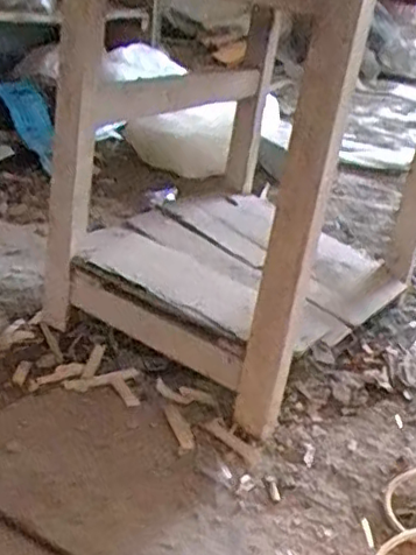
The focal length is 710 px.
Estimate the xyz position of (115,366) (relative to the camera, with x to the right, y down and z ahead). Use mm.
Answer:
(-149, 144, 1147)

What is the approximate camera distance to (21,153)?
70.25 inches

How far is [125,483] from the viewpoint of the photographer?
3.079 ft

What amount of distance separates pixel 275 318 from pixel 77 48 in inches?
17.19

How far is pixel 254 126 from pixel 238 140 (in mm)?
50

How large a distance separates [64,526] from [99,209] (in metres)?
1.015

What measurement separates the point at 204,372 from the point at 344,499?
0.274 m

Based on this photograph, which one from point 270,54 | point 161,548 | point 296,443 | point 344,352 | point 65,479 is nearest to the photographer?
point 161,548

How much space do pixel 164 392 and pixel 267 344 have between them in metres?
0.220

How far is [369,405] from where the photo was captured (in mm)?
1131

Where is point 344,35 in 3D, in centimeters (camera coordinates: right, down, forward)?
(14.9, -26.4, 76.7)

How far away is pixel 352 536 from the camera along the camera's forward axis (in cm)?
89.3

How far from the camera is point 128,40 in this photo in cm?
215.3

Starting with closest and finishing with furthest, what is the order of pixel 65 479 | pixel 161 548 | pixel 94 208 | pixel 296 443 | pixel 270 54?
1. pixel 161 548
2. pixel 65 479
3. pixel 296 443
4. pixel 270 54
5. pixel 94 208

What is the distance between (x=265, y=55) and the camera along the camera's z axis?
1.397 meters

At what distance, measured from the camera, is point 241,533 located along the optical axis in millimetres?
870

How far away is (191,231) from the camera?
135.9cm

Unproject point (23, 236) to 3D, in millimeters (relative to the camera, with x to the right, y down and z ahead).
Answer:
(-407, -92, 1556)

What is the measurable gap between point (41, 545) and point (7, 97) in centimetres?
124.4

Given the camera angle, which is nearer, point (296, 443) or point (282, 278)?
point (282, 278)

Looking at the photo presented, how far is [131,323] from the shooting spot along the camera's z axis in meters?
1.156

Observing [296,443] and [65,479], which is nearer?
[65,479]

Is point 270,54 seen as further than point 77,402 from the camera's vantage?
Yes
